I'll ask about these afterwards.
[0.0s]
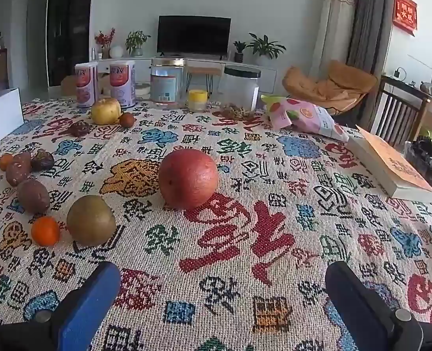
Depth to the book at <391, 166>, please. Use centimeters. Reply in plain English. By my estimate, the book at <391, 166> is 35.7 cm from the camera.
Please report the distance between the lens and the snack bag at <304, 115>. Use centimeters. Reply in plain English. The snack bag at <304, 115> has a depth from the camera of 50.5 cm.
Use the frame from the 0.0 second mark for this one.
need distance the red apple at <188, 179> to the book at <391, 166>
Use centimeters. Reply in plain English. Measured in 3D, the distance from the red apple at <188, 179> to the book at <391, 166> is 36.7 cm.
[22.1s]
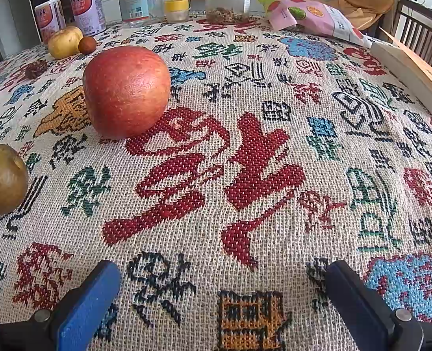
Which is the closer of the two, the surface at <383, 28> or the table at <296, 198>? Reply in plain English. Out of the surface at <383, 28> and the table at <296, 198>, closest to the camera is the table at <296, 198>.
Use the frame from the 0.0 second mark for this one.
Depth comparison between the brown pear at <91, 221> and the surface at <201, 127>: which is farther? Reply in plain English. Checking the brown pear at <91, 221> against the surface at <201, 127>, the farther from the camera turns out to be the surface at <201, 127>.
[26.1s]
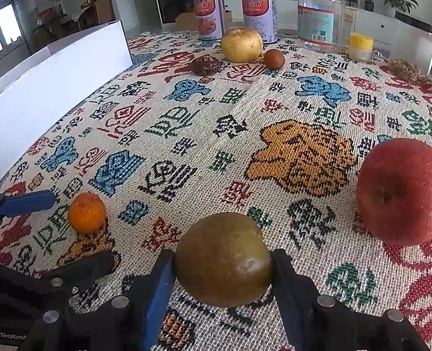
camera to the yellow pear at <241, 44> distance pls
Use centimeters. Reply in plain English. The estimated depth of the yellow pear at <241, 44> from the camera is 31.9 cm.
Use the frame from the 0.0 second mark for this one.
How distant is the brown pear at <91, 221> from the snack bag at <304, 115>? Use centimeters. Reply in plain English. The snack bag at <304, 115> and the brown pear at <91, 221> are 47.2 cm apart.
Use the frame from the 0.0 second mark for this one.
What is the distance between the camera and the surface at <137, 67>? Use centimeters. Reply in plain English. From where the picture was taken, the surface at <137, 67> is about 269.9 cm away.
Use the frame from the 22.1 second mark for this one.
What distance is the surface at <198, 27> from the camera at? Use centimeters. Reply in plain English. Along the camera's viewing axis, the surface at <198, 27> is 36.7 cm out.
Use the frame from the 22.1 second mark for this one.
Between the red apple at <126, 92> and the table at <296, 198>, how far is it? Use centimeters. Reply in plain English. Going straight from the table at <296, 198> to the red apple at <126, 92> covers 11.7 cm.
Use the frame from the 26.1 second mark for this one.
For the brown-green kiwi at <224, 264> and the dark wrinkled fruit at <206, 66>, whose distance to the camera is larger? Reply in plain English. When the brown-green kiwi at <224, 264> and the dark wrinkled fruit at <206, 66> are compared by camera distance, the farther is the dark wrinkled fruit.
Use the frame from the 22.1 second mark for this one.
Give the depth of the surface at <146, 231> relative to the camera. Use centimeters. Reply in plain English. The distance from the camera to the surface at <146, 231> is 12.3 cm.
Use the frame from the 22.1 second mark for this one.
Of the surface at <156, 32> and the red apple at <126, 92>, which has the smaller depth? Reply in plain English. Of the red apple at <126, 92> and the surface at <156, 32>, the one nearer the lens is the red apple at <126, 92>.
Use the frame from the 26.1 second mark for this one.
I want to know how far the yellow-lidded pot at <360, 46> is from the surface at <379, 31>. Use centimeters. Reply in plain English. The distance separating the yellow-lidded pot at <360, 46> and the surface at <379, 31> is roughly 231.0 cm.
